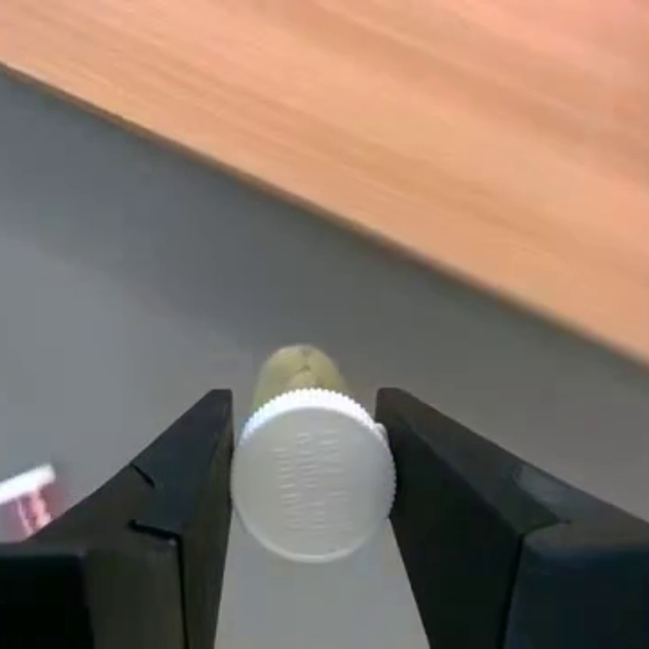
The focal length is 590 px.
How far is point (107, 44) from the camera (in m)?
0.214
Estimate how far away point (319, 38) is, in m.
0.205
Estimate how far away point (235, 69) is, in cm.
20.8
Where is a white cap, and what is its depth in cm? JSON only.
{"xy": [312, 467], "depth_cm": 8.8}
